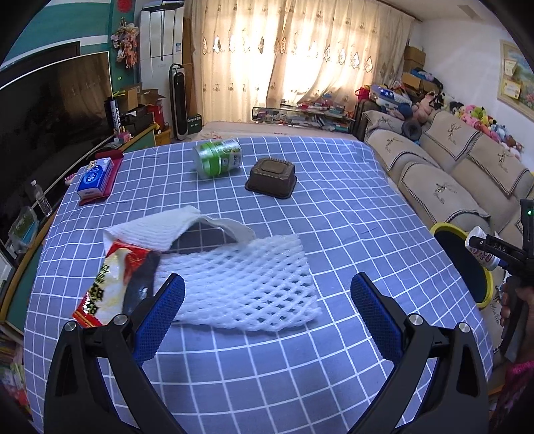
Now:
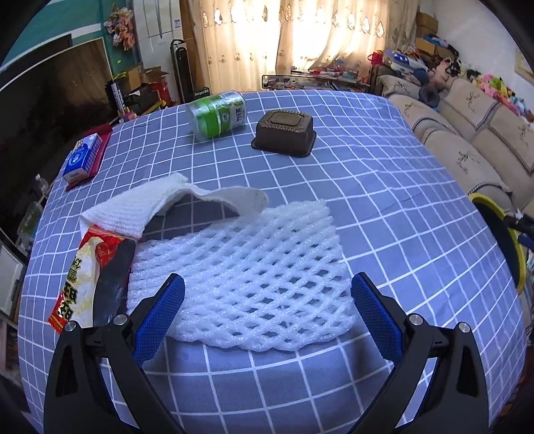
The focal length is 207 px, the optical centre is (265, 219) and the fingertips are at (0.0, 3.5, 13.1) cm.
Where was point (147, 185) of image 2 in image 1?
[167, 213]
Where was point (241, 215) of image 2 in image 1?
[239, 241]
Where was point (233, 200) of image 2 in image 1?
[233, 229]
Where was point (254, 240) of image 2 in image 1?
[248, 259]
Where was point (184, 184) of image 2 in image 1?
[198, 215]
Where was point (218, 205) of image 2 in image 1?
[221, 233]
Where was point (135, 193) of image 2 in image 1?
[157, 219]
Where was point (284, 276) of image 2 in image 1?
[269, 283]
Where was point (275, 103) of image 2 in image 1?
[265, 149]
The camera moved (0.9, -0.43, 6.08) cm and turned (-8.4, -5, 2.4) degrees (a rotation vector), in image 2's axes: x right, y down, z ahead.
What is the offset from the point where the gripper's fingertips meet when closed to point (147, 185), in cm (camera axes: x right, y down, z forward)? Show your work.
Same point in image 1: (167, 213)
Lens distortion: too large to triangulate
Depth ≈ 14.5 cm
Right of the camera ≈ -9.5 cm
Down from the camera ≈ -2.7 cm
Offset = (right, down, depth) − fingertips = (-9.5, -2.7, 14.5) − (0.0, 3.5, 13.1) = (-9.5, -6.2, 1.4) cm
Is that point where the fingertips would close? no
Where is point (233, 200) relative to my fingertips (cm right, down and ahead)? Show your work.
Same point in image 1: (233, 229)
Lens distortion: small
Without the rotation = (233, 229) rotated by (8.4, 5, -2.4) degrees = (251, 200)
Parallax in x = 251 − 233 = 18 px
Pixels from centre = 251 − 265 = -14 px
Depth = (focal length × move right − pixels from centre × move ahead) / parallax = (207 × 0.9 − (-14) × 6.08) / 18 = (186.3 − (-85.12)) / 18 = 271.42 / 18 = 15.1 cm
Right of the camera = (x − centre x) × depth / focal length = (233 − 265) × 15.1 / 207 = -2.3 cm
Down from the camera = (y − centre y) × depth / focal length = (200 − 219) × 15.1 / 207 = -1.4 cm
Offset = (right, down, depth) − fingertips = (-2.3, -1.4, 15.1) − (0.0, 3.5, 13.1) = (-2.3, -4.9, 2.0) cm
Is that point where the fingertips would close? no
